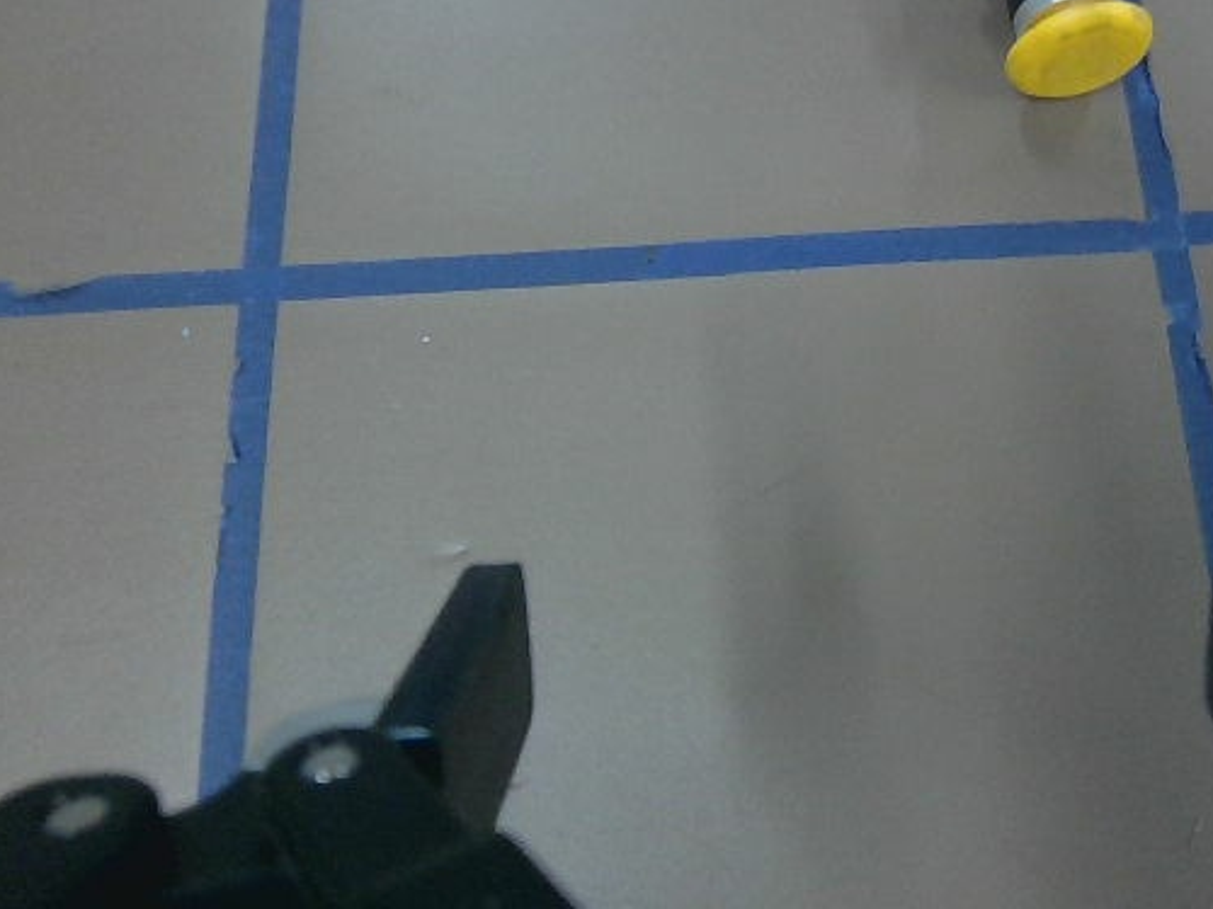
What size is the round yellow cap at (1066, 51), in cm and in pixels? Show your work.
Actual size ≈ 3.7 cm
Edges: (1012, 79), (1146, 12)
Size in the image = √((1146 - 1012)² + (79 - 12)²) = 150 px
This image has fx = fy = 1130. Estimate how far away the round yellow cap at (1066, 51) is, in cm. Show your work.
Distance = focal length · actual size / size in the image = 1130 · 3.7 / 150 = 27.9 cm
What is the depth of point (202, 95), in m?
0.312
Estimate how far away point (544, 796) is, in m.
0.254
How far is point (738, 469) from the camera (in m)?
0.278
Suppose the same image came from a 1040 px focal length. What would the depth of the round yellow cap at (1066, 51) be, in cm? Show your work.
Distance = focal length · actual size / size in the image = 1040 · 3.7 / 150 = 25.7 cm
